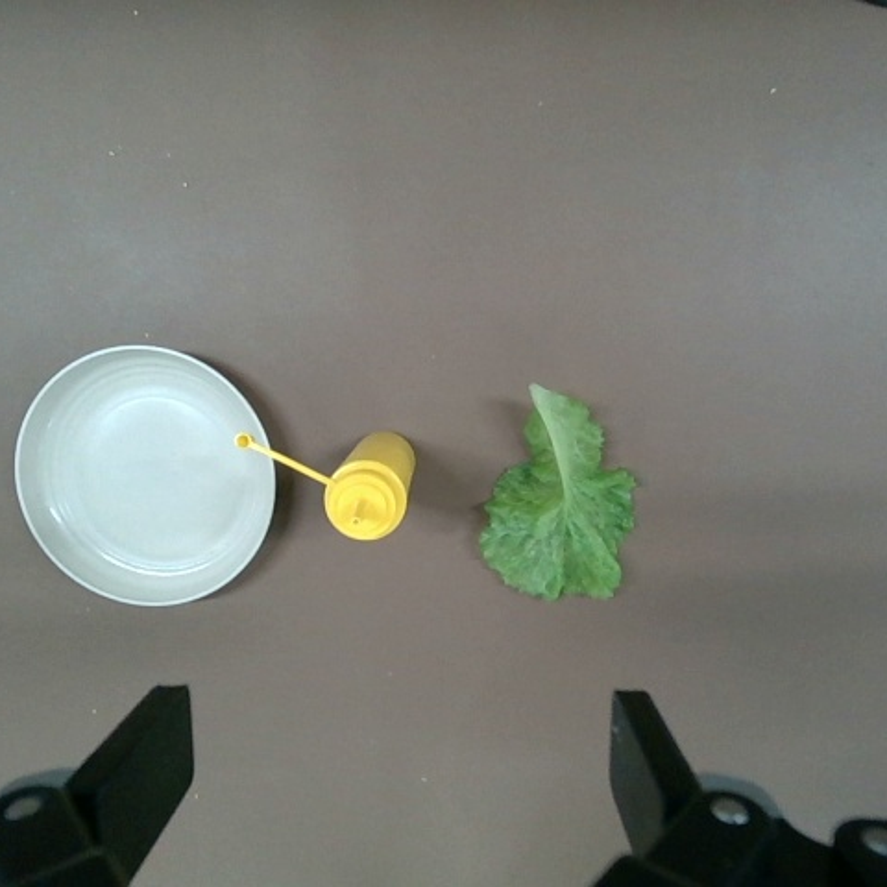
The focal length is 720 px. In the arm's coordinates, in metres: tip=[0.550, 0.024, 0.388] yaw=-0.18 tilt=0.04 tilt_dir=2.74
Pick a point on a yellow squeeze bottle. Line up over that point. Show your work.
Yellow squeeze bottle: at (368, 485)
Where the gripper would land: (454, 469)
Gap right in the image ≈ -0.044 m
Gap up in the image ≈ 0.013 m (as if seen from straight overhead; perspective puts the point's pixel below the landing spot)
Image right, in the arm's axes = (cos(yaw), sin(yaw)) = (cos(-0.18), sin(-0.18)) = (0.984, -0.179)
Image up, in the arm's axes = (-sin(yaw), cos(yaw)) = (0.179, 0.984)
Move = gap right × image right + gap up × image up = -0.044 × (0.984, -0.179) + 0.013 × (0.179, 0.984) = (-0.041, 0.021) m
Goal = tip + move = (0.550, 0.024) + (-0.041, 0.021) = (0.509, 0.045) m
Distance to move = √((-0.041)² + 0.021²) = 0.046 m
Lined up already (within 0.02 m)? 0.046 ≥ 0.02, so no
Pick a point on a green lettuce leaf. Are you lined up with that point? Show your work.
Green lettuce leaf: at (560, 509)
Where the gripper would land: (454, 469)
Gap right in the image ≈ 0.079 m
Gap up in the image ≈ -0.027 m
Image right, in the arm's axes = (cos(yaw), sin(yaw)) = (cos(-0.18), sin(-0.18)) = (0.984, -0.179)
Image up, in the arm's axes = (-sin(yaw), cos(yaw)) = (0.179, 0.984)
Move = gap right × image right + gap up × image up = 0.079 × (0.984, -0.179) + (-0.027) × (0.179, 0.984) = (0.073, -0.041) m
Goal = tip + move = (0.550, 0.024) + (0.073, -0.041) = (0.623, -0.017) m
Distance to move = √(0.073² + (-0.041)²) = 0.084 m
Lined up (within 0.02 m)? 0.084 ≥ 0.02, so no
